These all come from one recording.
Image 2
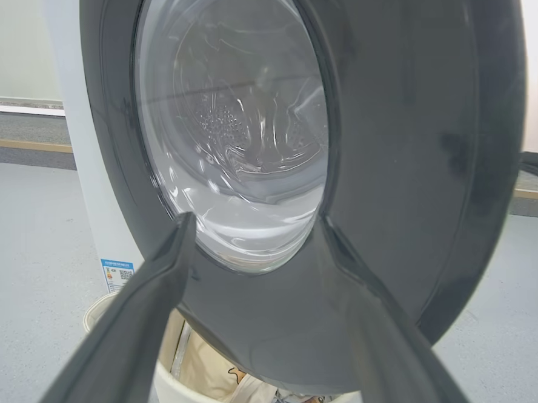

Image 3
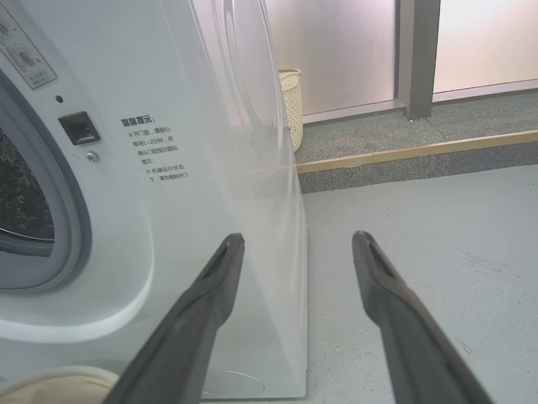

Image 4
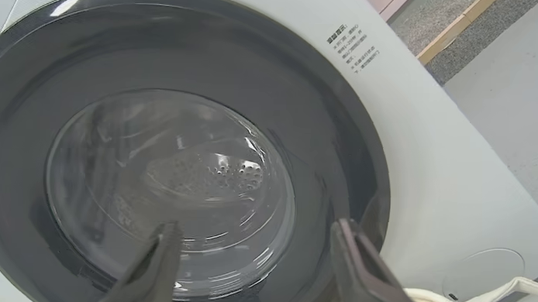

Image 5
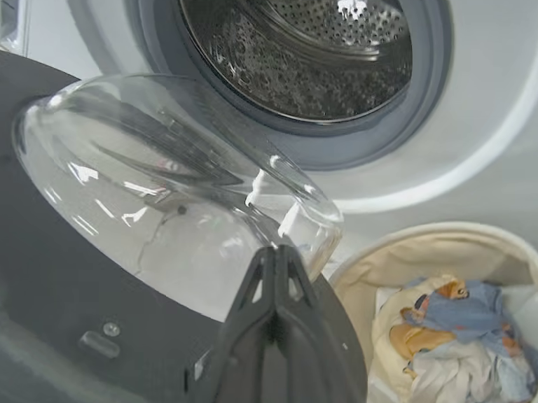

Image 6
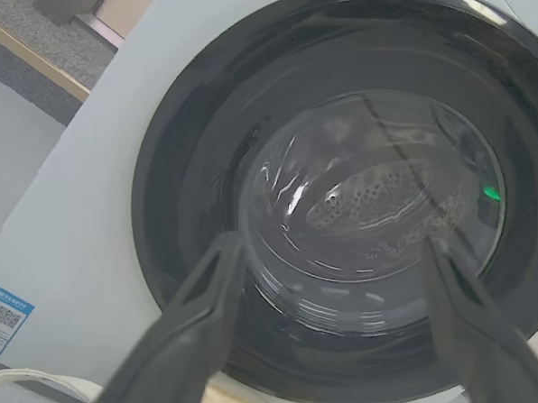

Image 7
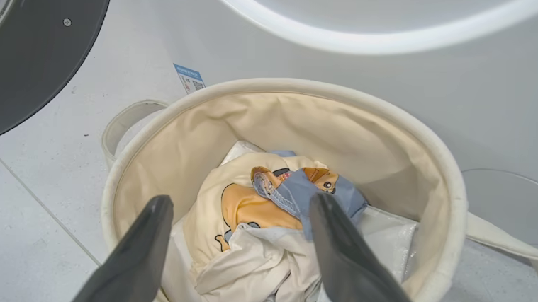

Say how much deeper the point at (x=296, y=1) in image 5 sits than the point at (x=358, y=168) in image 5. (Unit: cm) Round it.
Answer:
19 cm more distance.
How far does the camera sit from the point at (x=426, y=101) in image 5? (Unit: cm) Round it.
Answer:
The camera is 35 cm from the point at (x=426, y=101) in image 5.
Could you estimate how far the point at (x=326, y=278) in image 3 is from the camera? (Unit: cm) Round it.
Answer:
It's 65 cm away.
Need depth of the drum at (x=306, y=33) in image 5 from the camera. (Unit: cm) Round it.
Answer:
Roughly 67 cm from the viewpoint.
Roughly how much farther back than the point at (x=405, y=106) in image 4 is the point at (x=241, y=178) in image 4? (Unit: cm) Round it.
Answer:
6 cm farther.
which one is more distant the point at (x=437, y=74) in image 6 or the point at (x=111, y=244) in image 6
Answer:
Looks like the point at (x=111, y=244) in image 6.
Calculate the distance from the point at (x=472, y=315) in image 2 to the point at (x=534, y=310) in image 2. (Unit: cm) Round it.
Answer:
Roughly 19 cm in a straight line.
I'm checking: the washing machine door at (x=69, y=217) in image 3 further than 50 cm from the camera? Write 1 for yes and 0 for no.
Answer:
0
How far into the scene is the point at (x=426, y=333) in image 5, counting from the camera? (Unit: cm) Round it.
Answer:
The point at (x=426, y=333) in image 5 sits about 39 cm away.
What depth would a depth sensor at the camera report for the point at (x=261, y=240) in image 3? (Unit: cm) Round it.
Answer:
29 cm, roughly.
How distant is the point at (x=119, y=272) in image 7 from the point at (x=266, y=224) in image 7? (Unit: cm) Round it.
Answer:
That's roughly 22 cm.
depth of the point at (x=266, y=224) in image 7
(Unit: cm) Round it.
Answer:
It's 29 cm away.
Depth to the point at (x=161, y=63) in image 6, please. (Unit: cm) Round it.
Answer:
Estimated at 40 cm.
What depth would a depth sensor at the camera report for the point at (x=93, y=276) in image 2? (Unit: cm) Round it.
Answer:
Somewhere near 77 cm.
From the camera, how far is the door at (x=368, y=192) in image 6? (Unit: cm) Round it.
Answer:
51 cm from the camera.
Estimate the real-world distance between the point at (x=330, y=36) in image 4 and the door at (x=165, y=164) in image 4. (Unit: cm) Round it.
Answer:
About 25 cm apart.
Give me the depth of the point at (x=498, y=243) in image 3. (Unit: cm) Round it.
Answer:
60 cm or so.
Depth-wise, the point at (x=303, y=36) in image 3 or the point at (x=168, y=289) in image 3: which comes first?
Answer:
The point at (x=168, y=289) in image 3 is nearer the lens.
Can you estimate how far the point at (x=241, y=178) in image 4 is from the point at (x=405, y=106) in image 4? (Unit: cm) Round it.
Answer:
21 cm or so.
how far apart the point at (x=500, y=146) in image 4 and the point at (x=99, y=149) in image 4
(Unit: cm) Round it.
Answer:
Straight line: 75 cm.
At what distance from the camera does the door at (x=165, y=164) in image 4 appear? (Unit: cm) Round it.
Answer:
Depth: 47 cm.
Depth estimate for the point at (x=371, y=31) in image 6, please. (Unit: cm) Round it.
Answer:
About 38 cm from the camera.
